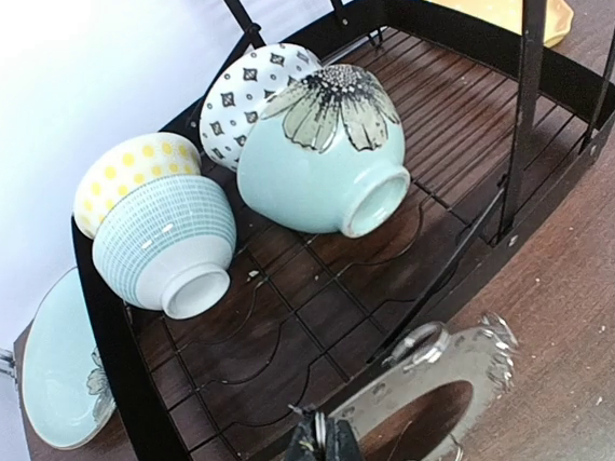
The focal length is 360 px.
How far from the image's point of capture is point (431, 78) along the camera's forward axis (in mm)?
324

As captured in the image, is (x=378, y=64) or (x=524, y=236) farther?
(x=378, y=64)

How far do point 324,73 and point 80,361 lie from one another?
13.59 inches

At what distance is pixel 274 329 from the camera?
25.8 cm

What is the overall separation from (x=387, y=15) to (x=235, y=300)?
0.339 meters

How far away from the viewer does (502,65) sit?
10.72 inches

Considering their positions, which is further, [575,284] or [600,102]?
[575,284]

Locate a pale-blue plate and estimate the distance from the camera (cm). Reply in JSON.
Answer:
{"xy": [57, 368], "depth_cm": 30.8}

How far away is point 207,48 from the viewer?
32.7 centimetres

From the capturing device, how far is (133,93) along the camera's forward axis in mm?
316

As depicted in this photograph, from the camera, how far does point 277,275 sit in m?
0.280

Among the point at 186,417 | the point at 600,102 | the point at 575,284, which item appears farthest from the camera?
the point at 186,417

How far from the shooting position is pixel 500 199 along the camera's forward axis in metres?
0.150

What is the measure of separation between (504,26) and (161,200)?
15.76 inches

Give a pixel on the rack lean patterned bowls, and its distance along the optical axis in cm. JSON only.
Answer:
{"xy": [322, 163], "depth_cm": 18.6}

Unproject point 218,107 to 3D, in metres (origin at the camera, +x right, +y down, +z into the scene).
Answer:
(-0.061, -0.084, 0.235)

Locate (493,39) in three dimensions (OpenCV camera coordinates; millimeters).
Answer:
(161, -170, 261)

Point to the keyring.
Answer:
(456, 351)

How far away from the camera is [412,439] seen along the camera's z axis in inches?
7.49

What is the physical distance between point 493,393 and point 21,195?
0.455 meters
